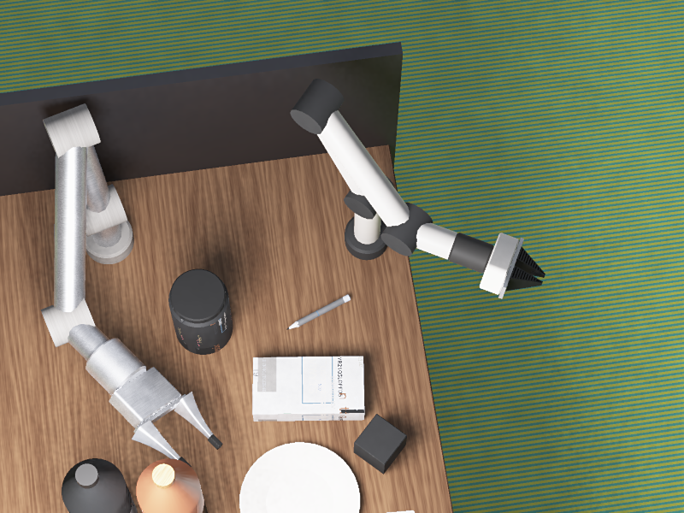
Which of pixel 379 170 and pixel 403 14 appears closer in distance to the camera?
pixel 379 170

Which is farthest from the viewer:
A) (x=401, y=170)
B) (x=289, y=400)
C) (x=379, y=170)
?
(x=401, y=170)

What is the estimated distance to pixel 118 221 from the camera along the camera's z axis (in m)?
2.76

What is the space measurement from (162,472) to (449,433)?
3.547 ft

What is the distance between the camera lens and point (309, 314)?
2839 millimetres

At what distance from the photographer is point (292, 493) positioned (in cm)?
273.9

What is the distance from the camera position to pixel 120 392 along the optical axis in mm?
2647

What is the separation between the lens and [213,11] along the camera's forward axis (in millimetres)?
3747

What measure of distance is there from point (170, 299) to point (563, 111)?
4.099 ft

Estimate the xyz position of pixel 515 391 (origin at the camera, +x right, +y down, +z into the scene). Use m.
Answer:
(0.327, 0.254, 3.452)

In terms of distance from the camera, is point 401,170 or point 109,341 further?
point 401,170

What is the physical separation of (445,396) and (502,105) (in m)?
0.62

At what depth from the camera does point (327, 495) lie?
2738 millimetres

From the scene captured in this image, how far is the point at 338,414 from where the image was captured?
275.5cm

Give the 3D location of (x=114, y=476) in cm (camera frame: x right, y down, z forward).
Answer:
(-31.0, 30.0, 249.0)

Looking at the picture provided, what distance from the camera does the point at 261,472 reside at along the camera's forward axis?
2.74 metres

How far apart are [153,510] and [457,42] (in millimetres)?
1548
